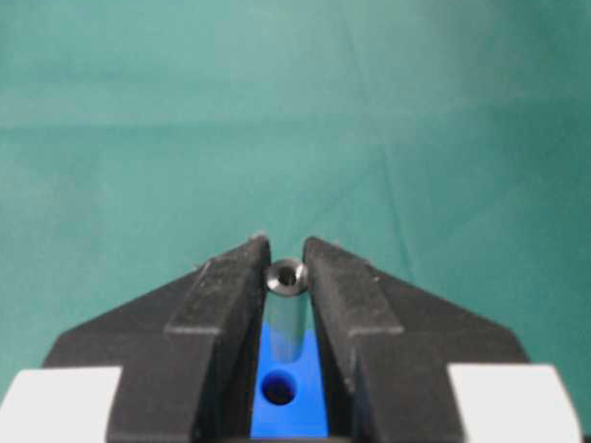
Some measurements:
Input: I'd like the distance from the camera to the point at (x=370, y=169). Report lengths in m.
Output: 0.350 m
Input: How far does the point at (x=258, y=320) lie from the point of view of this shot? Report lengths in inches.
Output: 5.3 in
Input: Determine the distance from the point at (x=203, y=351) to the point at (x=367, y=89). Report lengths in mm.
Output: 324 mm
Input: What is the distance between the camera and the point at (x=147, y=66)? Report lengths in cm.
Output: 38.2 cm
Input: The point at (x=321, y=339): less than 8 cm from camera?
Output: No
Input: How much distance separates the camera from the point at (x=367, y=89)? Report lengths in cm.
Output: 38.7 cm
